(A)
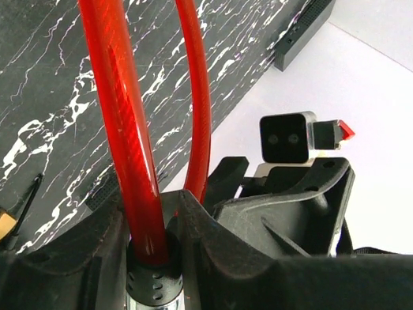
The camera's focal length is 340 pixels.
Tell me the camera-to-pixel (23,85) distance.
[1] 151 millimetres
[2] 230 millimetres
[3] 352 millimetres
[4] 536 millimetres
[2] 230 millimetres
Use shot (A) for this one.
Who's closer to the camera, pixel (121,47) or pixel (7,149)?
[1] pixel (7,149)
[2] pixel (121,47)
[2] pixel (121,47)
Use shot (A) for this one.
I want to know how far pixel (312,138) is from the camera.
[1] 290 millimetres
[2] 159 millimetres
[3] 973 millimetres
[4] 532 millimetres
[1] 290 millimetres
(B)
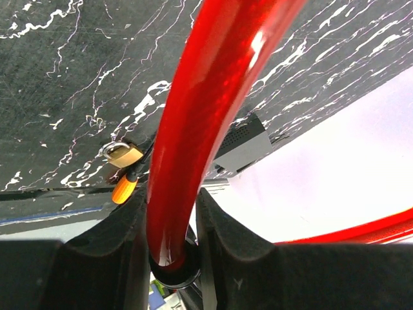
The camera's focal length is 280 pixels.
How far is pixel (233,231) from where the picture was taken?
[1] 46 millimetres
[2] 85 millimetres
[2] 85 millimetres
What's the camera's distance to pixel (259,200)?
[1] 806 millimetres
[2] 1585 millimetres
[1] 806 millimetres
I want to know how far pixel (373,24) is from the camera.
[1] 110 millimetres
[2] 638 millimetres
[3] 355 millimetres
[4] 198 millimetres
[3] 355 millimetres
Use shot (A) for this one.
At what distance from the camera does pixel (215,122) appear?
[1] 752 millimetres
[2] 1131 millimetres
[1] 752 millimetres
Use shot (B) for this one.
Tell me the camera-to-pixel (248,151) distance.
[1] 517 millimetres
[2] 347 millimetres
[1] 517 millimetres
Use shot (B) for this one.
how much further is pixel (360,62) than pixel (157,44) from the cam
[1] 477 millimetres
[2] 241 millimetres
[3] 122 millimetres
[2] 241 millimetres
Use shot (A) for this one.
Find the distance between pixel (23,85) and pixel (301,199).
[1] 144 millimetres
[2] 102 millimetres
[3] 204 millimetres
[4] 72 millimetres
[3] 204 millimetres
